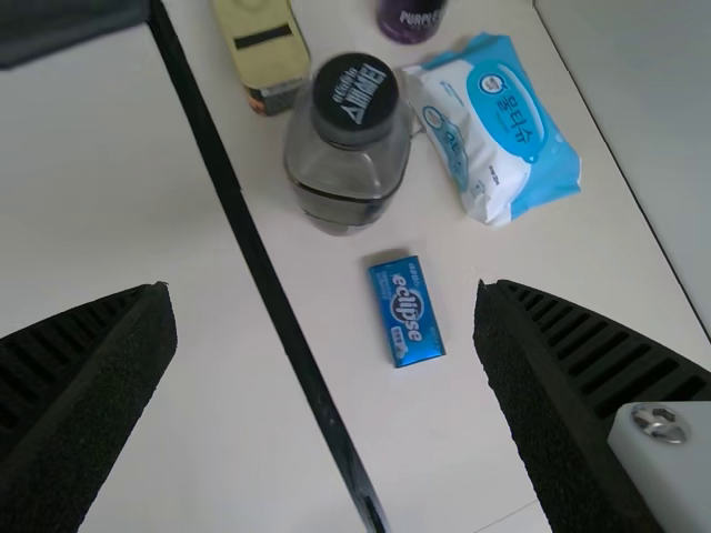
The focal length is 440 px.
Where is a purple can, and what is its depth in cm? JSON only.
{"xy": [408, 21], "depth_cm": 35.3}
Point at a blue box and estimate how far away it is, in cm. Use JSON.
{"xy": [398, 280], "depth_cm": 32.7}
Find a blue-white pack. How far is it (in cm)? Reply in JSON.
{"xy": [509, 161], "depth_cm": 32.2}
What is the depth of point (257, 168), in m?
0.356
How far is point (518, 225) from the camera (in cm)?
36.3
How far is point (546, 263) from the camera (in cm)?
36.0
